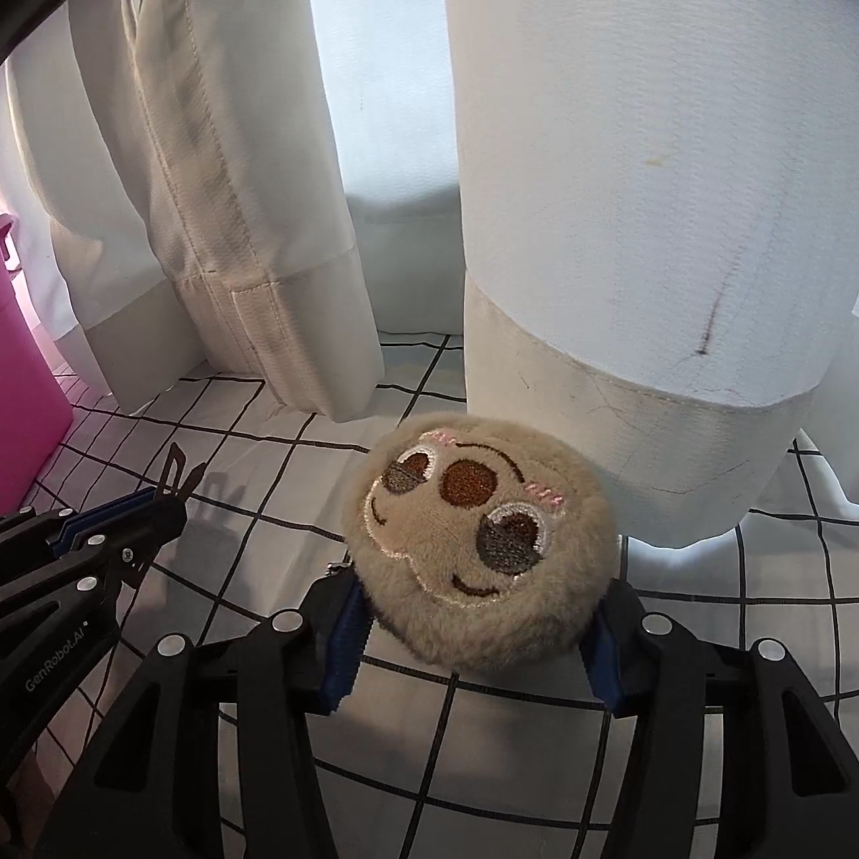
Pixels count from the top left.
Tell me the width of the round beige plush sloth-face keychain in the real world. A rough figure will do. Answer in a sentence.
The breadth of the round beige plush sloth-face keychain is about 59 mm.
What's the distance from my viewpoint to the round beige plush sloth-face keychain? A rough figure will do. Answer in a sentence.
From the viewpoint of this photo, the round beige plush sloth-face keychain is 83 mm away.
